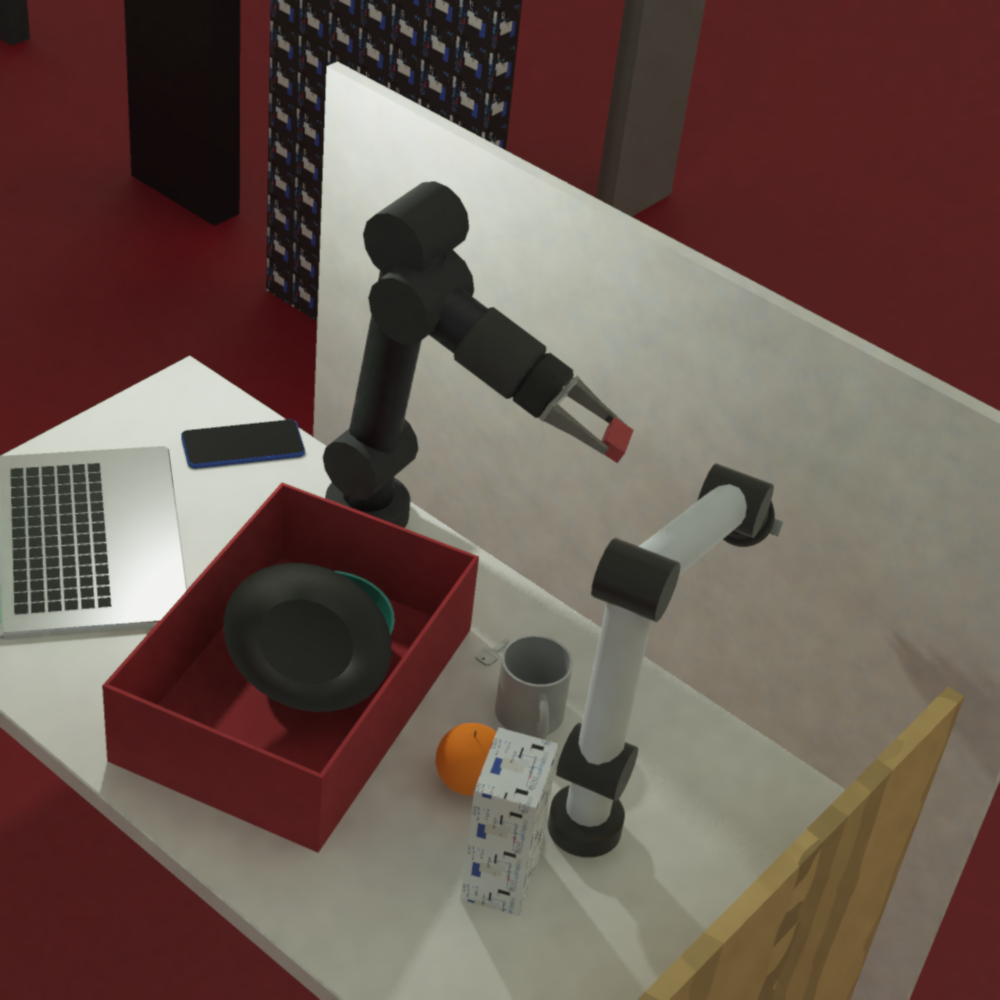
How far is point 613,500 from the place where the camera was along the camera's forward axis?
2.522m

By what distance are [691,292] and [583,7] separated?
3334mm

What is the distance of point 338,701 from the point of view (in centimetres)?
201.7

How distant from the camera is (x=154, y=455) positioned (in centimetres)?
238.3

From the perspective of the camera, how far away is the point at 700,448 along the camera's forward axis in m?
2.366

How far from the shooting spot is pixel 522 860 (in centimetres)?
184.8

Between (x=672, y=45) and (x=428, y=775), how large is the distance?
8.704 ft

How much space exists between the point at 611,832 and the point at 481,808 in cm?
20.3

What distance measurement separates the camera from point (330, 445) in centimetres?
224.9

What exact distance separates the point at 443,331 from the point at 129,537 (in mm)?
511

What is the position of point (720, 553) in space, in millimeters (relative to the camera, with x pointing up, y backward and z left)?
(-70, -2430, -289)

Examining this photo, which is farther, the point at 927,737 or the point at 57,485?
the point at 57,485

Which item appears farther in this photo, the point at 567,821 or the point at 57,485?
the point at 57,485

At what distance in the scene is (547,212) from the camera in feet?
7.727

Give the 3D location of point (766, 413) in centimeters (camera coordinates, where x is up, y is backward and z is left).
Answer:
(10.6, -226.2, -32.6)

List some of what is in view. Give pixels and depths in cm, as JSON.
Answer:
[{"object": "phone", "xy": [242, 443], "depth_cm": 242.4}, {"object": "box", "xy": [508, 821], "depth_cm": 181.7}]

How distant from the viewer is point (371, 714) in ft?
6.398

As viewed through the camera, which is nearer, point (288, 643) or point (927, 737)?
point (927, 737)
